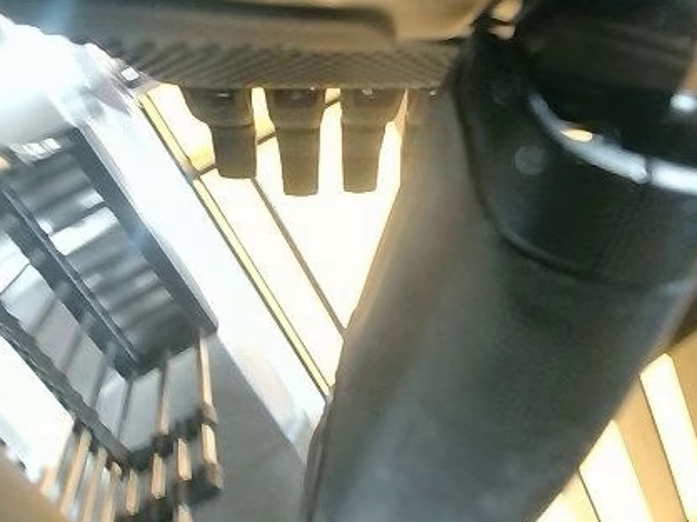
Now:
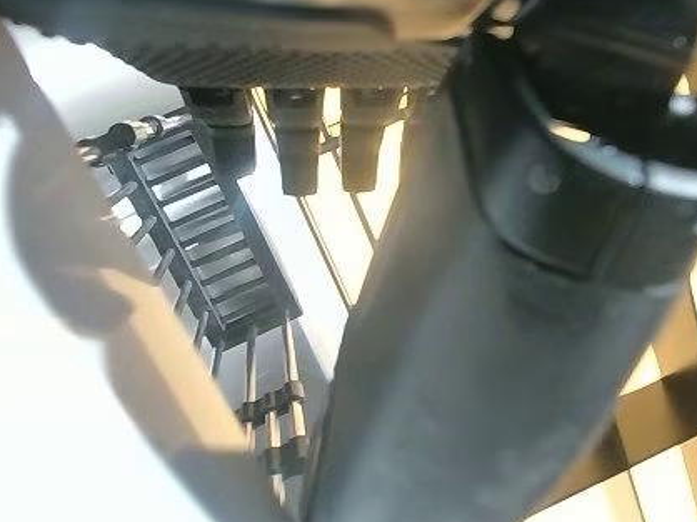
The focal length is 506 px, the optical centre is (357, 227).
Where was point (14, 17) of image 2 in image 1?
on the gripper
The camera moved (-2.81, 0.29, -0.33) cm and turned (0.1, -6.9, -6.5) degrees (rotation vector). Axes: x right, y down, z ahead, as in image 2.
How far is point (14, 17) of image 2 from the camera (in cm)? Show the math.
Match in image 1: it moves with the camera, so can't triangulate
Estimated depth ≈ 6.4 cm
